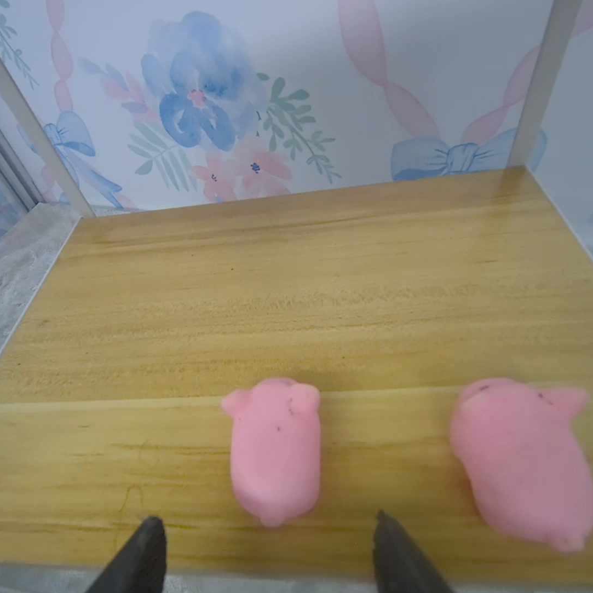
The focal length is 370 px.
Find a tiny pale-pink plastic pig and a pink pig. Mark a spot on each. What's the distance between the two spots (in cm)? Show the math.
Tiny pale-pink plastic pig: pixel (513, 443), depth ≈ 10.1 cm
Pink pig: pixel (276, 433), depth ≈ 11.4 cm
Gap across the image ≈ 6.5 cm
Depth gap = 11.4 − 10.1 = 1.3 cm
Straight-line distance = √(gap across the image² + depth gap²) = √(6.5² + 1.3²) = 6.6 cm
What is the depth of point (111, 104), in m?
0.490
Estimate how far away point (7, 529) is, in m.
0.135
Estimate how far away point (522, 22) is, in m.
0.301
